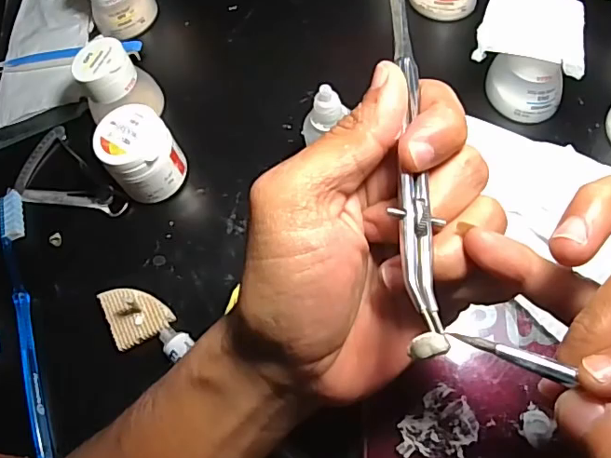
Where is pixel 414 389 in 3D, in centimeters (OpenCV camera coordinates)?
(5.7, 8.1, 28.3)

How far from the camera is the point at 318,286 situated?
177 millimetres

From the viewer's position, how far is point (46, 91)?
399mm

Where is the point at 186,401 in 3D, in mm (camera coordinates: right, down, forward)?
(-46, 66, 211)

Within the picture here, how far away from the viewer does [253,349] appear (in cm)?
19.2

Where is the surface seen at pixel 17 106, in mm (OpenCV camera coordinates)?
(-222, -103, 400)

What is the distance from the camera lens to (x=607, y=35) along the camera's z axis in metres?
0.38

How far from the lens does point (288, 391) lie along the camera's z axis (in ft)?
0.66

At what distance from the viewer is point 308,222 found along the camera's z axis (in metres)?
0.18

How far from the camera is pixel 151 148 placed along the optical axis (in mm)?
319

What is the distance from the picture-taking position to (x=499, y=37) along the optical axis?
0.977 ft

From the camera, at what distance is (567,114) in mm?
347
